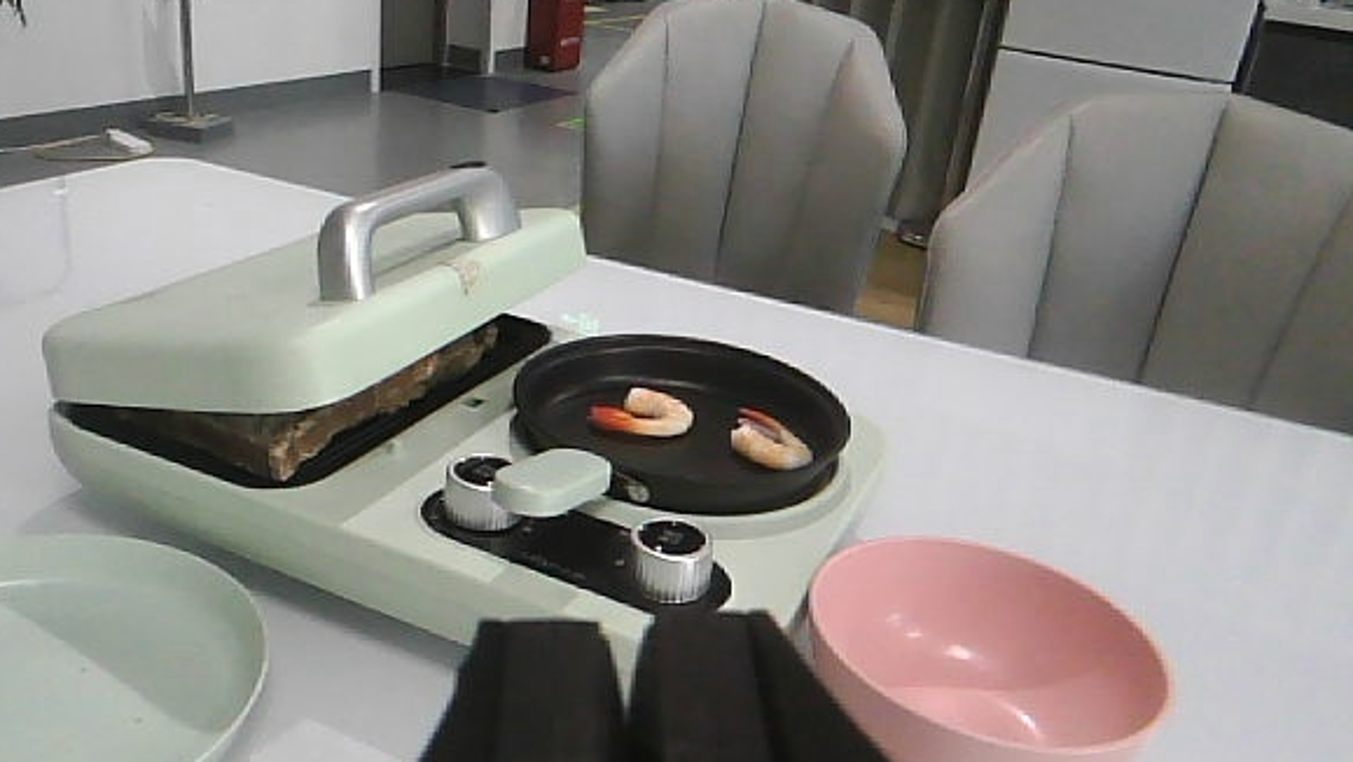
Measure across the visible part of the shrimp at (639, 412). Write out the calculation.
Actual span ≈ 5.3 cm
Edges: (590, 412), (692, 412)
Apparent span = 692 − 590 = 102 px
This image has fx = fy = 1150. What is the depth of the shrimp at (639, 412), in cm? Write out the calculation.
Depth = focal length × actual span ÷ apparent span = 1150 × 5.3 ÷ 102 = 59.8 cm
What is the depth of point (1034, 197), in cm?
126.4
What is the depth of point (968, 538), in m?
0.626
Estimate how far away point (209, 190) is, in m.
1.083
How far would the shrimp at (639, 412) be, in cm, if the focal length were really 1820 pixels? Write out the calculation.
Depth = focal length × actual span ÷ apparent span = 1820 × 5.3 ÷ 102 = 94.6 cm
